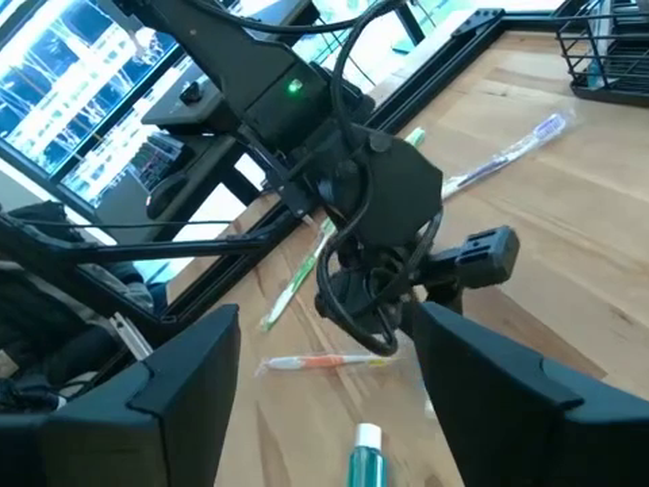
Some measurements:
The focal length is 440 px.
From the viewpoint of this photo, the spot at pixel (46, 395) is 70.9cm away.
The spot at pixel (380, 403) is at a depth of 41.9cm.
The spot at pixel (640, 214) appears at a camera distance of 38.5cm.
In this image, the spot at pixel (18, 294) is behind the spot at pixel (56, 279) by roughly 55.1cm.
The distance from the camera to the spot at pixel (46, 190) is 328.3cm.
